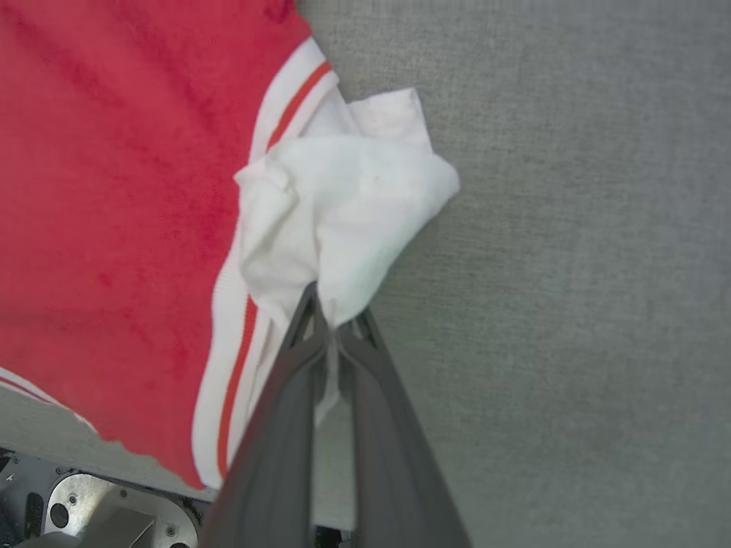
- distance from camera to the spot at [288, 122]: 5 inches.
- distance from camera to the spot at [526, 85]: 5 inches.
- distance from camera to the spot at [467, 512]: 6 inches.
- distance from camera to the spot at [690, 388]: 6 inches.
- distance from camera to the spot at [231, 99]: 5 inches.
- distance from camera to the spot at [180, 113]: 5 inches.
